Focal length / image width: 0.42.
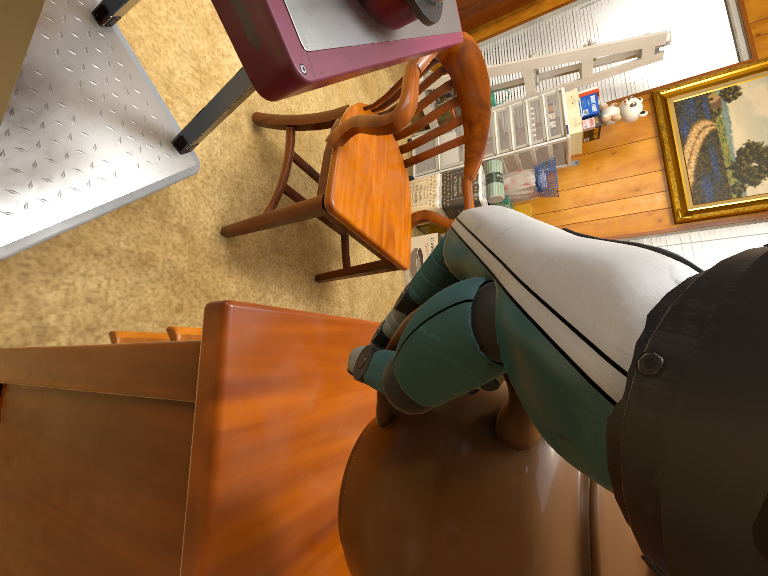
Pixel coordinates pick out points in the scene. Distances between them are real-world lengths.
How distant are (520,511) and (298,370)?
20.6cm

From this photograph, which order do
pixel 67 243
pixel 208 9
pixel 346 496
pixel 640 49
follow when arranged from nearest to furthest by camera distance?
pixel 346 496
pixel 67 243
pixel 208 9
pixel 640 49

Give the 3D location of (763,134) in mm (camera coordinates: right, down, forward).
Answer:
(2168, -877, 1934)

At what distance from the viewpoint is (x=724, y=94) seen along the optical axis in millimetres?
2049

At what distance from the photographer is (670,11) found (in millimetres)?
2295

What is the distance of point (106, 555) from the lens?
0.30m

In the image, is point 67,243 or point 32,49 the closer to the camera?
point 32,49

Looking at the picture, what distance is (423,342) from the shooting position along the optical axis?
98 millimetres

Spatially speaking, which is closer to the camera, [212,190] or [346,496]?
[346,496]

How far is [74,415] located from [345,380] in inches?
11.77

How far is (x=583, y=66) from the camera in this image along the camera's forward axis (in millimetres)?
2115

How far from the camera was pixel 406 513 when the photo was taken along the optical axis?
0.438 ft

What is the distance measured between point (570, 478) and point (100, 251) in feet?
3.35

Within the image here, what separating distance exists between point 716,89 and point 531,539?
3.07 meters

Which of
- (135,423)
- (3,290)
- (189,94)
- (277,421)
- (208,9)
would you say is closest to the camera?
(277,421)

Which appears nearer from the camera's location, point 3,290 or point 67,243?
point 3,290

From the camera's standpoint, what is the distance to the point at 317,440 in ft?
0.98

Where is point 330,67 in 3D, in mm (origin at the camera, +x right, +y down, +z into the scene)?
(-31, -128, 197)

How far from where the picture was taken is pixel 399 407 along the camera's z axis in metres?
0.12

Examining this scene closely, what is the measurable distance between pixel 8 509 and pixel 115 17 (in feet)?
2.91

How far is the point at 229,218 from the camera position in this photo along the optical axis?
1136mm

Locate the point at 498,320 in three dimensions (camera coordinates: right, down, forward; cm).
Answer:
(2.7, 0.8, 7.9)

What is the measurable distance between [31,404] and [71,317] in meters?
0.42
